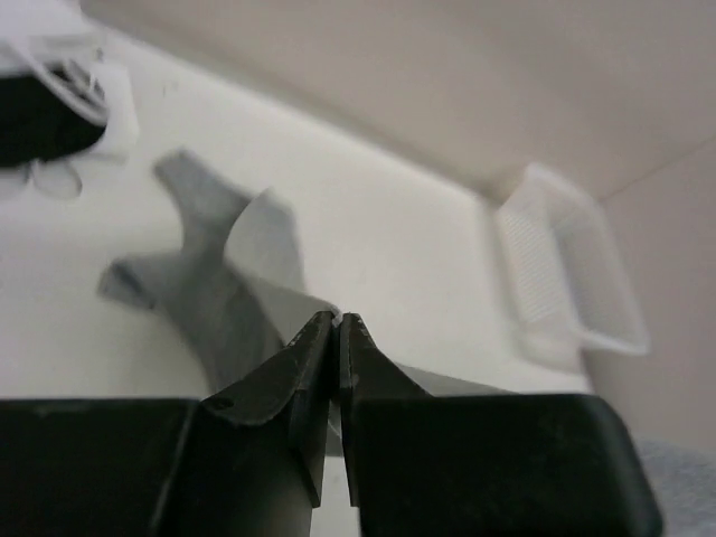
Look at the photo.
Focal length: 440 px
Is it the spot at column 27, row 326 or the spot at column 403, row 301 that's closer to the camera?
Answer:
spot at column 27, row 326
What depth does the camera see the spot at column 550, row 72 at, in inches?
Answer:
25.6
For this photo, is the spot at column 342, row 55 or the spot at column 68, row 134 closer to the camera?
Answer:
spot at column 68, row 134
